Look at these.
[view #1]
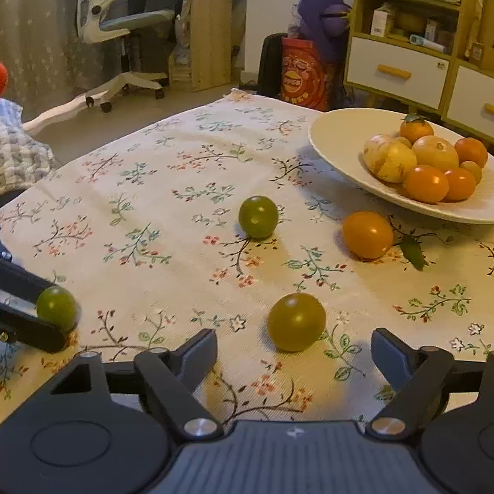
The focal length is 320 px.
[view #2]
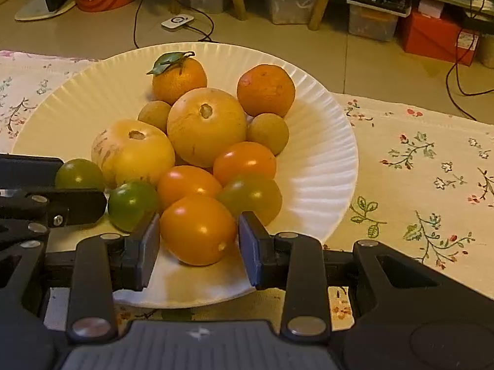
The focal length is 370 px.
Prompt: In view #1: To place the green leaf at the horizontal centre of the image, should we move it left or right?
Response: left

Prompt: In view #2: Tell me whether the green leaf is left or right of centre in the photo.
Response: left

